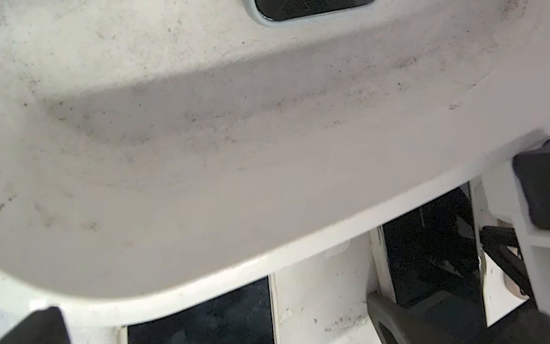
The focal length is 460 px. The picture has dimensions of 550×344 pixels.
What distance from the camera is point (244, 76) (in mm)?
222

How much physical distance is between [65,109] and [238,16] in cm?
8.4

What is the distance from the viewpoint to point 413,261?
0.296 m

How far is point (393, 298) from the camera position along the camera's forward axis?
29.6 centimetres

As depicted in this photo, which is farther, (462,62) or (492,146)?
(462,62)

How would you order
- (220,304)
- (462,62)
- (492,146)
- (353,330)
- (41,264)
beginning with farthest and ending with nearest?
(353,330), (462,62), (220,304), (492,146), (41,264)

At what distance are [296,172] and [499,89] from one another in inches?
5.17

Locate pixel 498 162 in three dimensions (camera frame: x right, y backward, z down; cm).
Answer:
(9.9, -20.1, -0.5)

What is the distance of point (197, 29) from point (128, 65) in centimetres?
3.4

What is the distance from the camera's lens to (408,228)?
28.8cm

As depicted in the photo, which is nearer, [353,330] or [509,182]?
[509,182]

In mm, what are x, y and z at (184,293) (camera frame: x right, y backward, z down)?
(-27, -148, 32)

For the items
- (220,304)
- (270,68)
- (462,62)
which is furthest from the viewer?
(462,62)

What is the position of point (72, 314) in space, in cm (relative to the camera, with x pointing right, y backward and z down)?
(-5.5, -13.7, 3.4)

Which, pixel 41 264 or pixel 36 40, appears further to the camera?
pixel 36 40

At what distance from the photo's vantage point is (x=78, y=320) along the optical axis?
5.44 inches

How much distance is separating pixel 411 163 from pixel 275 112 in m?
0.072

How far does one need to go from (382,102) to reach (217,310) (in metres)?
0.130

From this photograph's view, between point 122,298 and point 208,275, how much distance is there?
0.082ft

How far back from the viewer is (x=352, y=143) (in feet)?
0.725

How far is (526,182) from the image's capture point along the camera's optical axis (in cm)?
20.0

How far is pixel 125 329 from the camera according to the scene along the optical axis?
231 millimetres

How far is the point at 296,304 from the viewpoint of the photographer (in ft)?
0.900
